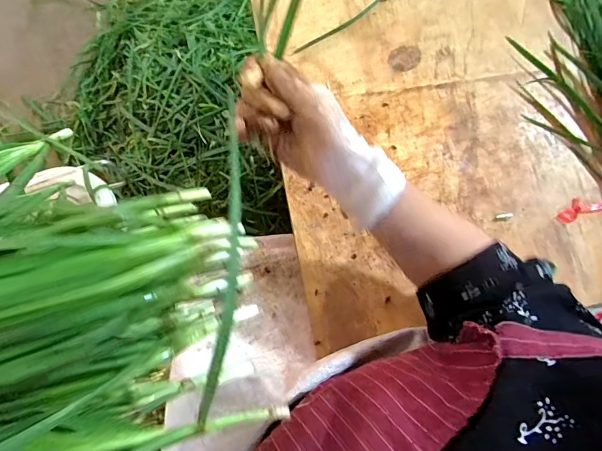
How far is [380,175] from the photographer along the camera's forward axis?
317 millimetres

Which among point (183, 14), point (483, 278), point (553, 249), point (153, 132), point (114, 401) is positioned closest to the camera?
point (114, 401)

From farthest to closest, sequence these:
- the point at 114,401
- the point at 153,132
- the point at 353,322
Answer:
the point at 153,132
the point at 353,322
the point at 114,401

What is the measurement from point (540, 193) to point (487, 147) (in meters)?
0.09

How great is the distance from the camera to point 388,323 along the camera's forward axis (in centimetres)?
43.2

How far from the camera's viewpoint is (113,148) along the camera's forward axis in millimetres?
910

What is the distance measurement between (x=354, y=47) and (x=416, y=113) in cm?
12.0

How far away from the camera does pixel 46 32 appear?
101.3 cm

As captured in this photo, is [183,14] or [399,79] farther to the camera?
[183,14]

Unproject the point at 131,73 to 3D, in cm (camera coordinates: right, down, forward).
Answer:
(-39.2, -35.3, 87.4)

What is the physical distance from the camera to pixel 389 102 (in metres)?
0.49

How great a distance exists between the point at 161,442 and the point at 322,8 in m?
0.52

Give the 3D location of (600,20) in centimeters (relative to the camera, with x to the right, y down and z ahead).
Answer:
(41.1, -28.1, 52.8)

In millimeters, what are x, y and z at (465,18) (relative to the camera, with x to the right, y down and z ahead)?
(228, -286, 528)

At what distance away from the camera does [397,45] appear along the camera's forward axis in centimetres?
50.6

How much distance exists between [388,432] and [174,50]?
91.1cm

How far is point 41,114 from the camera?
97.6 cm

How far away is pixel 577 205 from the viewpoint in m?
0.49

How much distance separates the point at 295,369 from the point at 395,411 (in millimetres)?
156

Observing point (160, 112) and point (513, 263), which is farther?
point (160, 112)

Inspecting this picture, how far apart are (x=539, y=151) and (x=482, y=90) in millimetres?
110

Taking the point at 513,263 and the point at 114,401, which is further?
the point at 513,263

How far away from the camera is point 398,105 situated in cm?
48.8
